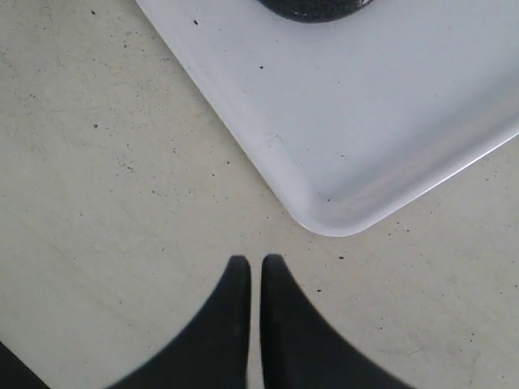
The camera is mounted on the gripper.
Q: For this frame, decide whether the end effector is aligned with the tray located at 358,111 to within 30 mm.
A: No.
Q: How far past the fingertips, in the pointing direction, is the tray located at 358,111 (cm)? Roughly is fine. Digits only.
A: 13
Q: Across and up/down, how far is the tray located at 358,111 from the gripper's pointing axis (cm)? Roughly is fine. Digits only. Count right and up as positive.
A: [6, 3]
